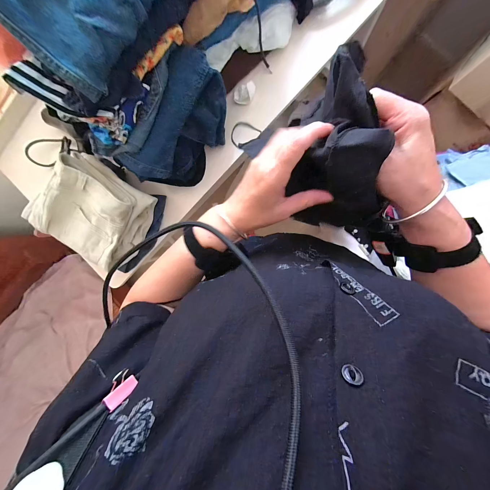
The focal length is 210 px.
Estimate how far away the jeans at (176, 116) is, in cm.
45.4
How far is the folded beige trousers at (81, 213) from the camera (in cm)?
47.2
